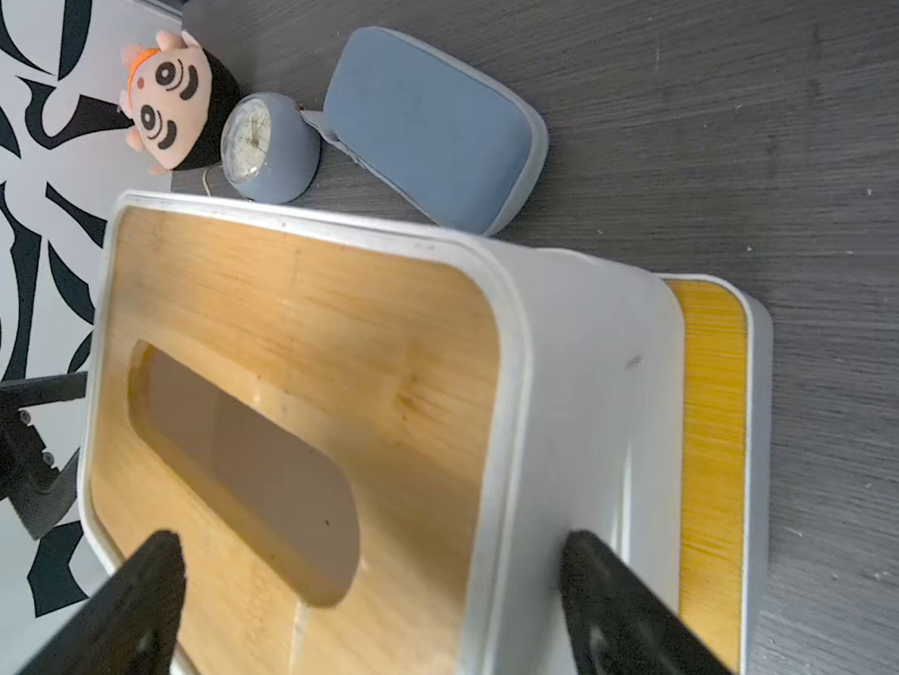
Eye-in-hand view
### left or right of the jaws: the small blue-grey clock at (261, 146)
left

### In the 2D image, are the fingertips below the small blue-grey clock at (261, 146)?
yes

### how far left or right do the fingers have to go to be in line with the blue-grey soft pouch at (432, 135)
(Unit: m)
0.032 m to the right

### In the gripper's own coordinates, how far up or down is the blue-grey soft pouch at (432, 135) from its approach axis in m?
0.014 m up

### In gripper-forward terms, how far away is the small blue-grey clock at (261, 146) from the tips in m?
~0.352 m

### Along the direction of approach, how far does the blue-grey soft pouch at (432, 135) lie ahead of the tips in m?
~0.251 m

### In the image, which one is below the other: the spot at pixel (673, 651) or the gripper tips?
the spot at pixel (673, 651)

